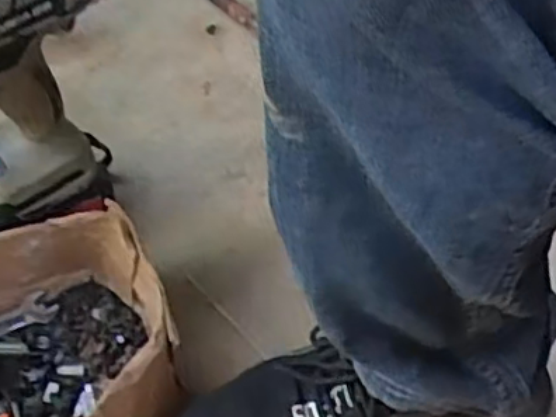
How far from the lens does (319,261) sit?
0.36 metres

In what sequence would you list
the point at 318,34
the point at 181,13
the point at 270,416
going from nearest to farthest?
1. the point at 318,34
2. the point at 270,416
3. the point at 181,13

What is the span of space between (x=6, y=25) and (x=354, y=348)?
272 millimetres

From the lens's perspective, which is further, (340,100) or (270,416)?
(270,416)

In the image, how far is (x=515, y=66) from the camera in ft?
0.71

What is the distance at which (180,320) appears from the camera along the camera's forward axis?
0.66 metres

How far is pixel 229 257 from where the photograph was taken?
2.189 ft

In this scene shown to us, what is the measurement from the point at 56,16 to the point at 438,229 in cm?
30.4

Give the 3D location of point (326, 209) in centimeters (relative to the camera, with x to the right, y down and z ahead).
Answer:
(1.9, 0.1, 32.8)

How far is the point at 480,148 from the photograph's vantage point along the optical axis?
260 millimetres

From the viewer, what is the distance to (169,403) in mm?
550

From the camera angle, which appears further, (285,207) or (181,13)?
(181,13)

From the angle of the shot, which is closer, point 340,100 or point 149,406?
point 340,100

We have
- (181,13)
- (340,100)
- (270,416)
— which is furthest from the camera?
(181,13)

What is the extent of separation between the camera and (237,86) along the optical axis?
755 millimetres

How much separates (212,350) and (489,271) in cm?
35.2

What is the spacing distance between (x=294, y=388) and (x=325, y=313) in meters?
0.13

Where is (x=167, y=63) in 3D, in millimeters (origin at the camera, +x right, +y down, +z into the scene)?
(-107, -141, 797)

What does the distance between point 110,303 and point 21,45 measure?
0.20 m

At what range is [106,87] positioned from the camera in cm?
76.8

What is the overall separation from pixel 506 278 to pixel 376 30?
0.541 ft

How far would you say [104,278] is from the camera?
2.036ft

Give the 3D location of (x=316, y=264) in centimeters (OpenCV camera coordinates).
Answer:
(1.7, 2.5, 36.2)
